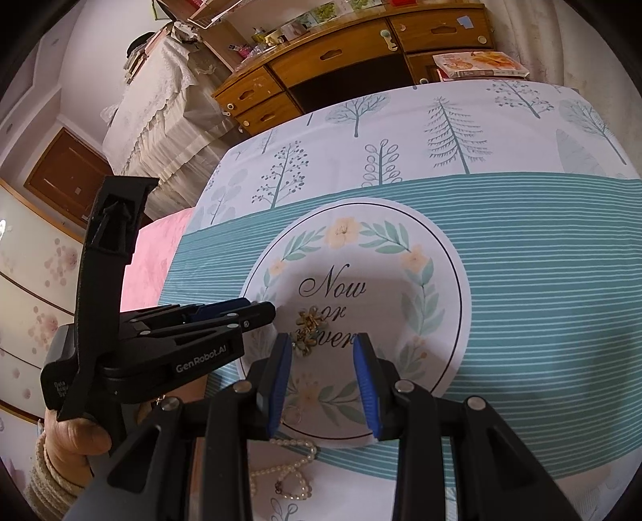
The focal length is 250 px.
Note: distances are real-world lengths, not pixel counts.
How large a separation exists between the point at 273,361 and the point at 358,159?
0.726 feet

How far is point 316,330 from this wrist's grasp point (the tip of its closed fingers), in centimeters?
5.4

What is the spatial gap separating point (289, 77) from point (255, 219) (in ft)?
2.801

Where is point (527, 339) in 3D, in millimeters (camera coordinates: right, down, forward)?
(125, 39, 107)

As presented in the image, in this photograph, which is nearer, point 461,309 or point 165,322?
point 461,309

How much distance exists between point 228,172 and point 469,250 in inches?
15.73

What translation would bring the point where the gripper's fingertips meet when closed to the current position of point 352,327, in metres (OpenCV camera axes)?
(0.020, 0.000, 0.041)

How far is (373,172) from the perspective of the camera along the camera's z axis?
22.0 cm

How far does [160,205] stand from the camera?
1678mm

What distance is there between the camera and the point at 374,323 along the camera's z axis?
164 millimetres

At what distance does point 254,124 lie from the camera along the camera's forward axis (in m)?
1.001

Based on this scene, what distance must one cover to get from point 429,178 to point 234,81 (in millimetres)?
1062

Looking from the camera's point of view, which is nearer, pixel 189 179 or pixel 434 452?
pixel 434 452

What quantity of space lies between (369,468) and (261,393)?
109 millimetres

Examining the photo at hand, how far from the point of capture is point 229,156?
429mm

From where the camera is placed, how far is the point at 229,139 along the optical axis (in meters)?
1.080

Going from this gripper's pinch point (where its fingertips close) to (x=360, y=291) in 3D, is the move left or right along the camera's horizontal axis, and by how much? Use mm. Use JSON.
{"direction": "right", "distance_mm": 27}

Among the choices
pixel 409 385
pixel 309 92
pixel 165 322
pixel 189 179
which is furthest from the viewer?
pixel 189 179

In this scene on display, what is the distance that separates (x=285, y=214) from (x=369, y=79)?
2.762 ft

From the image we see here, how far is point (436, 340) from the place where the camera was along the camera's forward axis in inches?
5.45

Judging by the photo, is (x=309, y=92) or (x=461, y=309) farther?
(x=309, y=92)

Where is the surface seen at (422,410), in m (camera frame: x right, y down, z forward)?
(0.032, 0.042, 0.065)

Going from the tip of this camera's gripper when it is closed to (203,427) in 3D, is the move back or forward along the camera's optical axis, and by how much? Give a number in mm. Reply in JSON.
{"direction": "back", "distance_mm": 65}

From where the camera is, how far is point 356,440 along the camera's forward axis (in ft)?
0.442

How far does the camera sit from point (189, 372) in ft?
0.329

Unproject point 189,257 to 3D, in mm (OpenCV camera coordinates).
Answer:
(-203, -29, 338)

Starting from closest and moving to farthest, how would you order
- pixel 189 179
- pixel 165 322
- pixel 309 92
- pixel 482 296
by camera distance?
pixel 482 296, pixel 165 322, pixel 309 92, pixel 189 179
